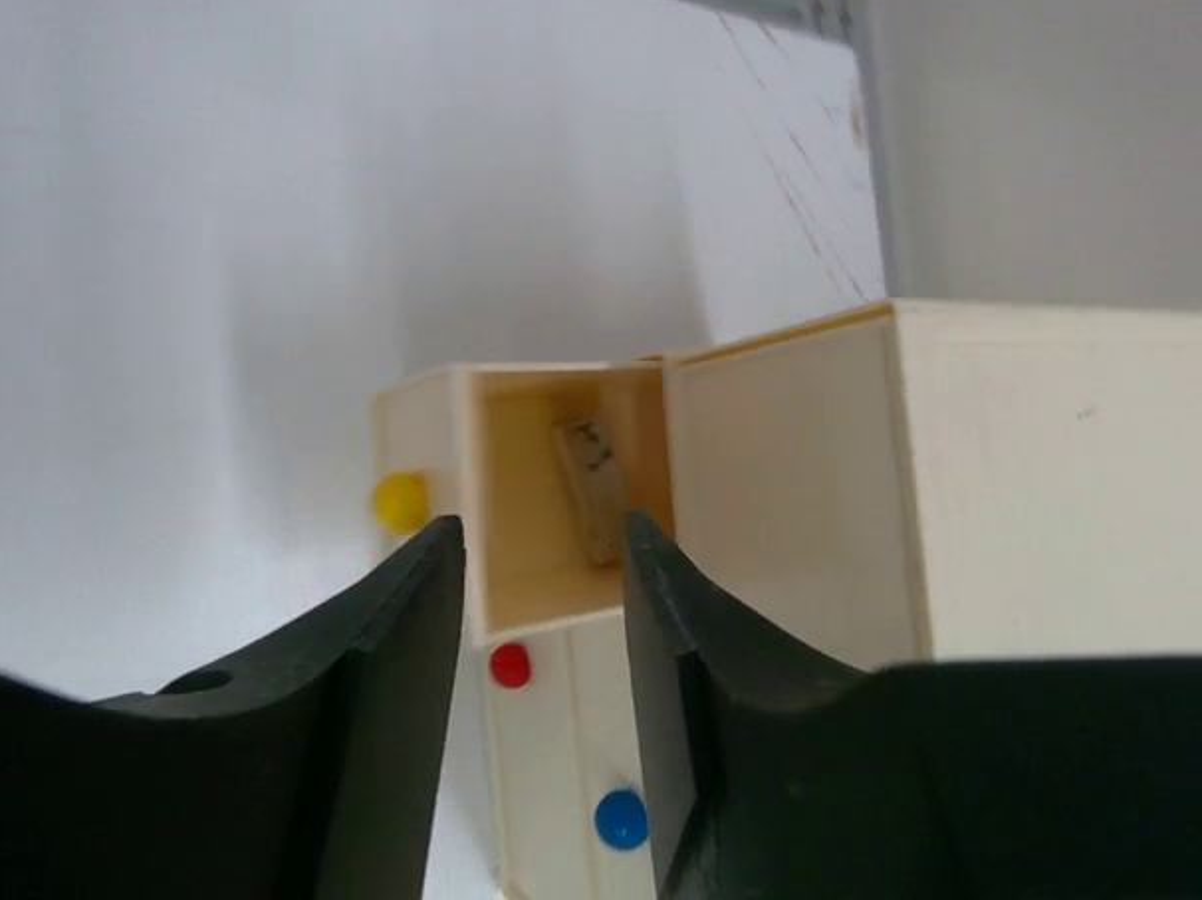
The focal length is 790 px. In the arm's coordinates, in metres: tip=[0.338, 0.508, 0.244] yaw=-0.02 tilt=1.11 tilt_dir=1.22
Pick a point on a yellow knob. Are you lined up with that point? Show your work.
Yellow knob: at (401, 502)
Going straight down, the gripper lands at: (286, 537)
Gap right in the image ≈ 0.005 m
Gap up in the image ≈ 0.009 m
Image right, in the arm's axes = (cos(yaw), sin(yaw)) = (cos(-0.02), sin(-0.02)) = (1.000, -0.020)
Image up, in the arm's axes = (-sin(yaw), cos(yaw)) = (0.020, 1.000)
Move = gap right × image right + gap up × image up = 0.005 × (1.000, -0.020) + 0.009 × (0.020, 1.000) = (0.005, 0.009) m
Target = tip + move = (0.338, 0.508) + (0.005, 0.009) = (0.343, 0.517) m
Length of the move = √(0.005² + 0.009²) = 0.010 m
Lined up (within 0.02 m)? 0.010 < 0.02, so yes
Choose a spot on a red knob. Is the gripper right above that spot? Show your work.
Red knob: at (508, 663)
Going straight down, the gripper lands at: (286, 537)
Gap right in the image ≈ 0.083 m
Gap up in the image ≈ -0.053 m
Image right, in the arm's axes = (cos(yaw), sin(yaw)) = (cos(-0.02), sin(-0.02)) = (1.000, -0.020)
Image up, in the arm's axes = (-sin(yaw), cos(yaw)) = (0.020, 1.000)
Move = gap right × image right + gap up × image up = 0.083 × (1.000, -0.020) + (-0.053) × (0.020, 1.000) = (0.082, -0.055) m
Target = tip + move = (0.338, 0.508) + (0.082, -0.055) = (0.420, 0.453) m
Length of the move = √(0.082² + (-0.055)²) = 0.099 m
Lined up (within 0.02 m)? 0.099 ≥ 0.02, so no
